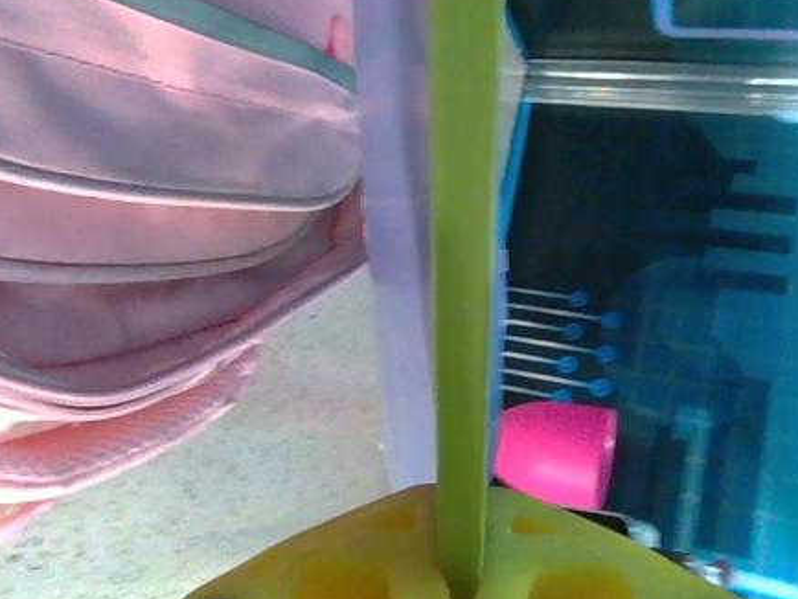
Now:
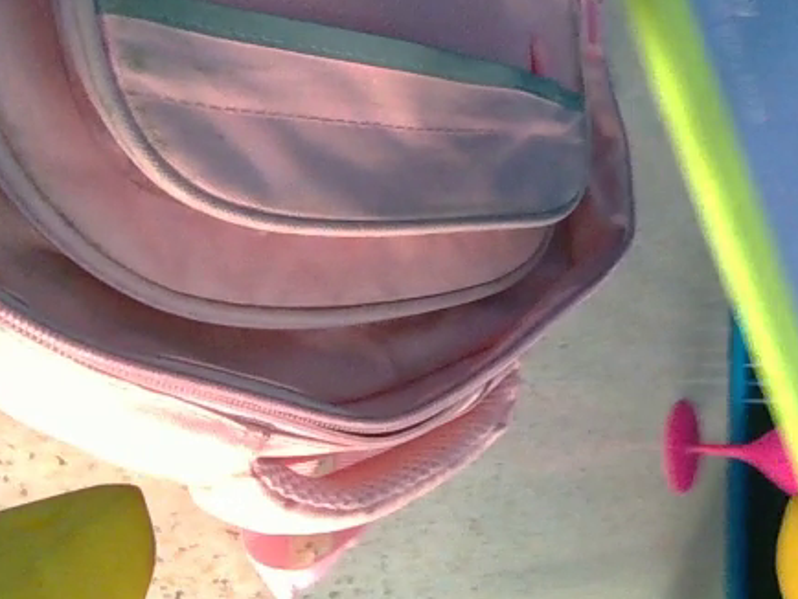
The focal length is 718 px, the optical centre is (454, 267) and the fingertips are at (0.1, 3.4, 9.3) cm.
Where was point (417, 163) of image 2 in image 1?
[184, 128]
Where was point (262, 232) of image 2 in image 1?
out of view
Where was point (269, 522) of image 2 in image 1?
out of view
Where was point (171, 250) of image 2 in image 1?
out of view
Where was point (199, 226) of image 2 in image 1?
out of view
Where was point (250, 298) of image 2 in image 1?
out of view
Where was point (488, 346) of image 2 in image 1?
[232, 320]
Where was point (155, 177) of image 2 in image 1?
out of view
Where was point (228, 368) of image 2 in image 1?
out of view
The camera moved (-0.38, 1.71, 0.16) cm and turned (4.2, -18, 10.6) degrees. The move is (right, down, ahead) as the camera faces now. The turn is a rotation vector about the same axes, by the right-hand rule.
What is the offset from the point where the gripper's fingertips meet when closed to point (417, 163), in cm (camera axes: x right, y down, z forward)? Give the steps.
Match in image 1: (184, 128)
Lens distortion: small
Corrected for the turn = (184, 128) rotated by (-4.2, 18, -10.6) degrees = (407, 217)
Disparity in y = 217 − 163 = 54 px
Pixels from centre = 217 − 267 = -50 px
Depth = (focal length × move down − pixels from centre × move ahead) ÷ disparity = (718 × 1.71 − (-50) × 0.16) ÷ 54 = (1227.78 − (-8)) ÷ 54 = 1235.78 ÷ 54 = 22.9 cm
Right of the camera = (x − centre x) × depth ÷ focal length = (417 − 454) × 22.9 ÷ 718 = -1.2 cm
Down from the camera = (y − centre y) × depth ÷ focal length = (163 − 267) × 22.9 ÷ 718 = -3.3 cm
Offset = (right, down, depth) − fingertips = (-1.2, -3.3, 22.9) − (0.1, 3.4, 9.3) = (-1.3, -6.7, 13.6) cm
Is that point where the fingertips would close? no
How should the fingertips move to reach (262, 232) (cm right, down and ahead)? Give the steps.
Match in image 1: out of view, so can't triangulate
Depth ≈ 21.1 cm
Right of the camera = (x − centre x) × depth ÷ focal length = (262 − 454) × 21.1 ÷ 718 = -5.6 cm
Down from the camera = (y − centre y) × depth ÷ focal length = (232 − 267) × 21.1 ÷ 718 = -1.0 cm
Offset = (right, down, depth) − fingertips = (-5.6, -1.0, 21.1) − (0.1, 3.4, 9.3) = (-5.7, -4.4, 11.8) cm
Is that point where the fingertips would close? no
